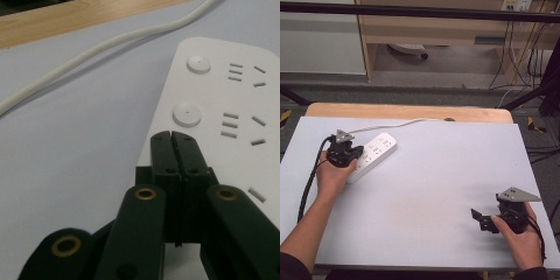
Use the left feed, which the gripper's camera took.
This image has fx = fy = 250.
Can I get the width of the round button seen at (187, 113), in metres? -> ~0.014 m
